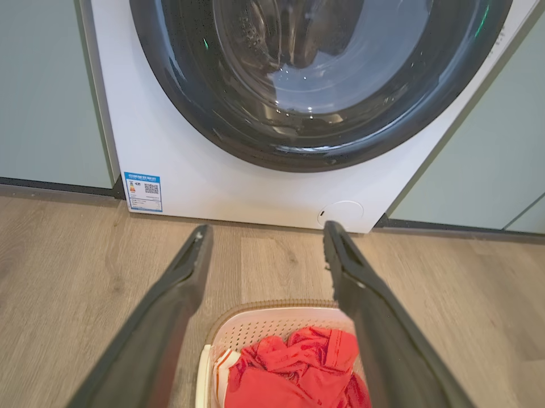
950 millimeters — is point [26, 351] closer than that to the camera? (Y/N) Y
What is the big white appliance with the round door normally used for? Washing clothes
camera to the basket at pixel [265, 325] distance pls ~458 millimeters
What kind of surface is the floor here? Light brown wood-look flooring
Guess how far point [497, 42] is from the lens. ~390 millimeters
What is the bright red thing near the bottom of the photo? It is a piece of red fabric, probably clothing.
